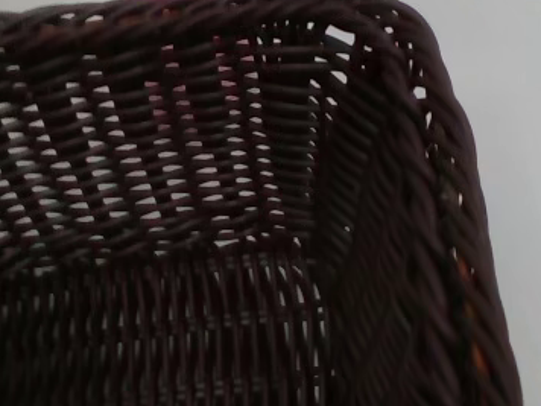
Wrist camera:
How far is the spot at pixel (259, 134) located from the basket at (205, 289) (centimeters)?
Around 6.6 centimeters
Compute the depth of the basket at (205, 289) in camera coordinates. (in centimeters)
Around 35.6 centimeters
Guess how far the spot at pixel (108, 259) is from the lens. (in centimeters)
Around 36.2 centimeters
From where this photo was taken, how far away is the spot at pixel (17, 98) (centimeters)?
Around 30.4 centimeters
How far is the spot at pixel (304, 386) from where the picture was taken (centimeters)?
Around 33.3 centimeters
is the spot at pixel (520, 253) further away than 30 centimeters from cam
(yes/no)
Yes
